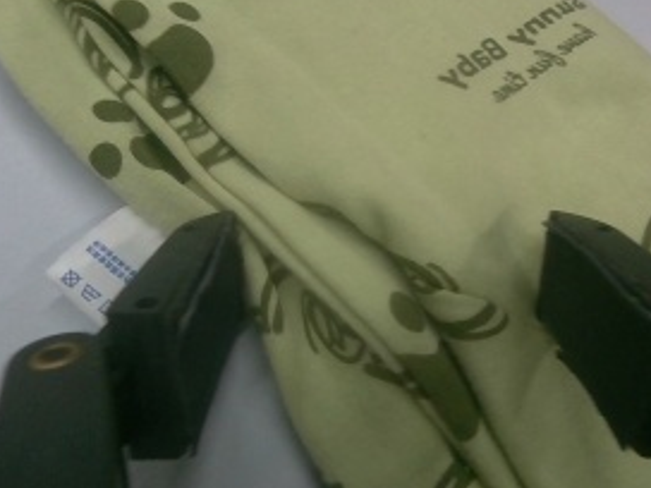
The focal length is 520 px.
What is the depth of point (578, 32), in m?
0.125
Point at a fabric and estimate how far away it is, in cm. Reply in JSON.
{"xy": [362, 87], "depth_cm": 11.0}
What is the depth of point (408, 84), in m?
0.112
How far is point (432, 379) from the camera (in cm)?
8.9
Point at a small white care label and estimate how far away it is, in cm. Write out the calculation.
Location: (99, 264)
Edge pixels: (72, 301), (135, 216)
Size in pixels = √((135 − 72)² + (301 − 216)²) = 106 px
Physical size ≈ 1.9 cm
Depth = focal length × physical size / size in pixels = 520 × 1.9 / 106 = 9.3 cm
